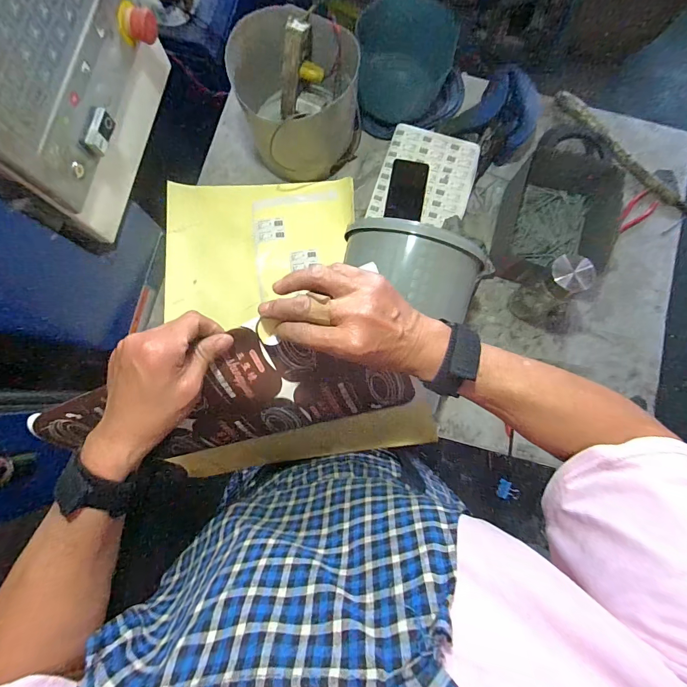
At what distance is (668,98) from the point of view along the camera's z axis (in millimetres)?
1765

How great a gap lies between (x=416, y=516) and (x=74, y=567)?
0.784 ft

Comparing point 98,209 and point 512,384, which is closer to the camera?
point 512,384

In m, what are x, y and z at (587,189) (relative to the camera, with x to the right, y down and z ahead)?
(0.495, -0.313, 0.757)

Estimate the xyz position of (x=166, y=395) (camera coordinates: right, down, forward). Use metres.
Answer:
(-0.126, 0.037, 0.265)

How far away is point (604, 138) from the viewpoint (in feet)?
2.67

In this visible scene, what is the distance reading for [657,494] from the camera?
23.4 centimetres

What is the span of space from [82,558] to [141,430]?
9.3cm

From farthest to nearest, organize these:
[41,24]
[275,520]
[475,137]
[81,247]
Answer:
[475,137], [81,247], [41,24], [275,520]

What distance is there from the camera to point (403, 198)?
783 millimetres

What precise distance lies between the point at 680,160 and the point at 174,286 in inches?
44.58

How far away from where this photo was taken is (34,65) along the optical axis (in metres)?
0.40

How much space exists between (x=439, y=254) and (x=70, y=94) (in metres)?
0.50

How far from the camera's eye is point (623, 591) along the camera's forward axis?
0.21 meters

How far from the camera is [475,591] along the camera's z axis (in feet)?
0.72

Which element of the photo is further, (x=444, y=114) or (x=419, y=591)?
(x=444, y=114)

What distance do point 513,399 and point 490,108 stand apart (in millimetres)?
763

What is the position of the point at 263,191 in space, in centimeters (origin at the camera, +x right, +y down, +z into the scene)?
(-16.8, -31.9, 78.4)

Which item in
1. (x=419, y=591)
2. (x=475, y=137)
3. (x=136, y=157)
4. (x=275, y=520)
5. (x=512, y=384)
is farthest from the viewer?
(x=475, y=137)

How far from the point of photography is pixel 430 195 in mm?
775

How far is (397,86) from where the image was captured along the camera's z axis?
0.79 metres

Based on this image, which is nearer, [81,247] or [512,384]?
[512,384]

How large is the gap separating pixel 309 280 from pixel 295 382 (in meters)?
0.11
